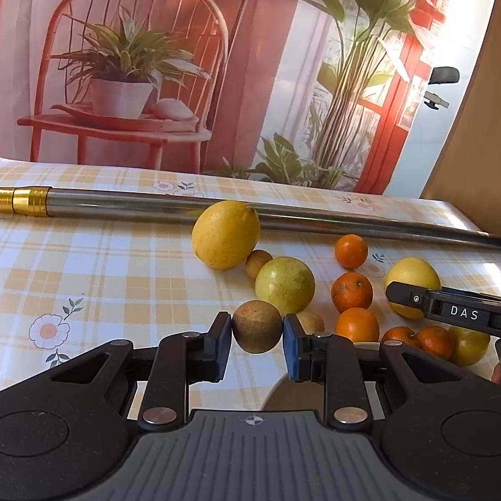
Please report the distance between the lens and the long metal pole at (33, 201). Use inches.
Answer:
10.4
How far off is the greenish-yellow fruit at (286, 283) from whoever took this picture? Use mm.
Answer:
241
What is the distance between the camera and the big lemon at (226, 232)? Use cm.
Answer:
25.6
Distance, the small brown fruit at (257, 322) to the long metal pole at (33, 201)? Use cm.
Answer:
26.5
